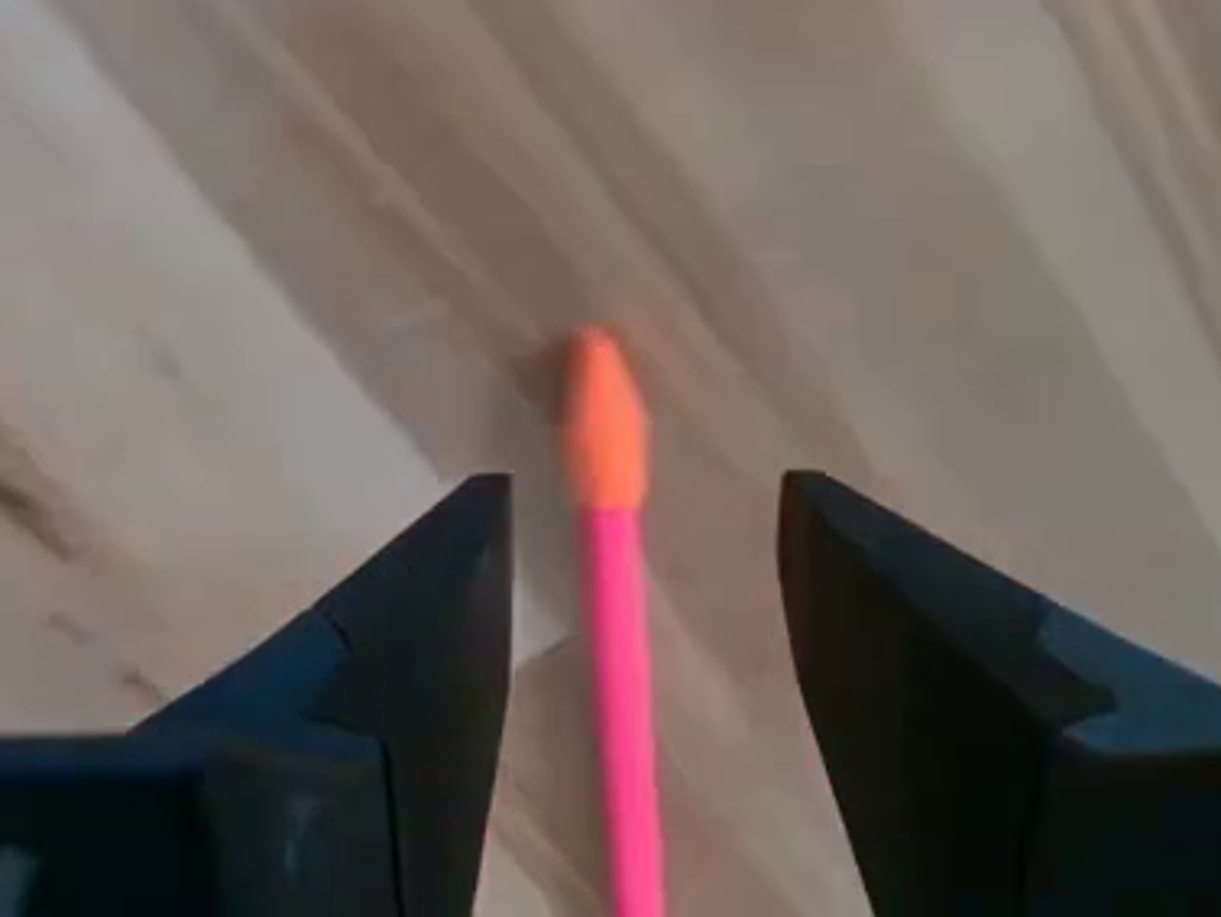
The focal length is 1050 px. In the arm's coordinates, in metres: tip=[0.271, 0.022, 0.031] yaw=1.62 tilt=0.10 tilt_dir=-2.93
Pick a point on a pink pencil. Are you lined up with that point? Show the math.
Pink pencil: pixel (610, 419)
Going straight down, the gripper lands at: (644, 396)
Offset right in the picture: about -0.004 m
Offset up in the picture: about -0.003 m
Picture right, in the arm's axes = (cos(yaw), sin(yaw)) = (cos(1.62), sin(1.62)) = (-0.049, 0.999)
Picture up, in the arm's axes = (-sin(yaw), cos(yaw)) = (-0.999, -0.049)
Move = offset right * picture right + offset up * picture up = -0.004 * (-0.049, 0.999) + (-0.003) * (-0.999, -0.049) = (0.003, -0.004) m
New position = tip + move = (0.271, 0.022) + (0.003, -0.004) = (0.274, 0.018) m
Length of the move = sqrt(0.003^2 + (-0.004)^2) = 0.005 m
Lined up (within 0.02 m)? 0.005 < 0.02, so yes
